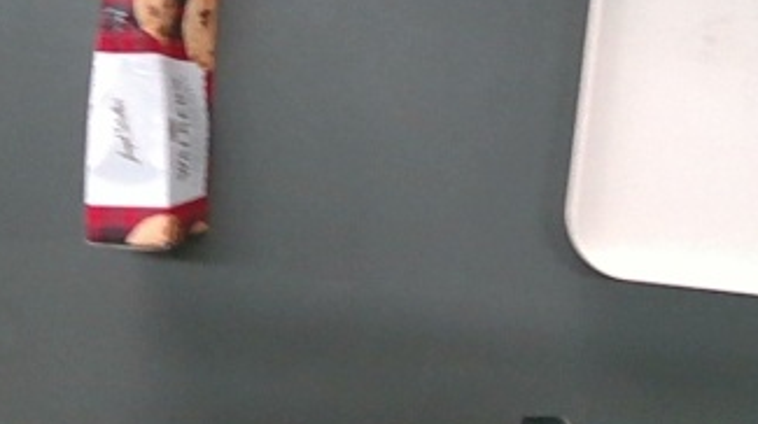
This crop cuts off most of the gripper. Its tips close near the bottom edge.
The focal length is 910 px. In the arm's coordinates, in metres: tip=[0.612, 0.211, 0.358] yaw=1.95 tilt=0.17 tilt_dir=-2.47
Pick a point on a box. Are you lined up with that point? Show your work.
Box: at (152, 1)
Going straight down, the gripper lands at: (321, 230)
Error right in the image ≈ -0.071 m
Error up in the image ≈ 0.112 m
Image right, in the arm's axes = (cos(yaw), sin(yaw)) = (cos(1.95), sin(1.95)) = (-0.370, 0.929)
Image up, in the arm's axes = (-sin(yaw), cos(yaw)) = (-0.929, -0.370)
Move = error right × image right + error up × image up = -0.071 × (-0.370, 0.929) + 0.112 × (-0.929, -0.370) = (-0.078, -0.107) m
Target = tip + move = (0.612, 0.211) + (-0.078, -0.107) = (0.534, 0.104) m
Length of the move = √((-0.078)² + (-0.107)²) = 0.132 m
Lined up (within 0.02 m)? 0.132 ≥ 0.02, so no
